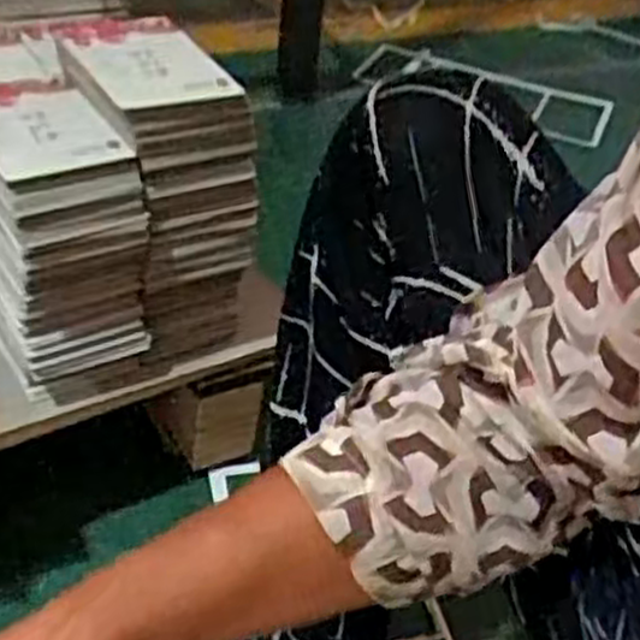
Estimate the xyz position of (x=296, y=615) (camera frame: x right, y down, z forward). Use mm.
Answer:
(-10, 119, 381)

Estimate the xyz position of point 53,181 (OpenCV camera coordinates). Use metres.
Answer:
(-0.169, -0.088, 0.589)

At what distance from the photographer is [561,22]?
1.80 meters

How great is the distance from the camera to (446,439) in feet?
1.26

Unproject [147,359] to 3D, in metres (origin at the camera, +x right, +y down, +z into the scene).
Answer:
(-0.133, 0.030, 0.723)

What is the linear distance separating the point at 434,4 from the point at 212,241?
124.8 centimetres

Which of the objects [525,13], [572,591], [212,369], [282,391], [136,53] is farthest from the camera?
[525,13]

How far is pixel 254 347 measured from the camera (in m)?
0.77

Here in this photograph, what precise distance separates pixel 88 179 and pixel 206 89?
0.321 ft

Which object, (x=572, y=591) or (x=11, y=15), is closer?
(x=572, y=591)

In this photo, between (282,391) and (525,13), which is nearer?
(282,391)

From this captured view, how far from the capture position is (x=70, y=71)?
2.101 feet

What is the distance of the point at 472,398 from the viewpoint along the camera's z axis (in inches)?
15.10

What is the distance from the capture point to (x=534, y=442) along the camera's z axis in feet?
1.21

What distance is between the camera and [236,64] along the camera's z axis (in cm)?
158.2

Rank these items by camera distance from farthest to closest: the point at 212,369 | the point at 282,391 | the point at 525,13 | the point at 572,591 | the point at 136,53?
the point at 525,13
the point at 212,369
the point at 136,53
the point at 282,391
the point at 572,591

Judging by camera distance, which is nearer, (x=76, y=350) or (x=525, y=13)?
(x=76, y=350)

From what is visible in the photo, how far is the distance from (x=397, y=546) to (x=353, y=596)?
3.0cm

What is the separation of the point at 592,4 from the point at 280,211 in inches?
53.23

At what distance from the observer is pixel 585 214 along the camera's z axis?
0.35 metres

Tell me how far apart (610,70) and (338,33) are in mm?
501

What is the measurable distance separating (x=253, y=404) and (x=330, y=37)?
38.74 inches

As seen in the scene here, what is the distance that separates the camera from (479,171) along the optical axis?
453 mm
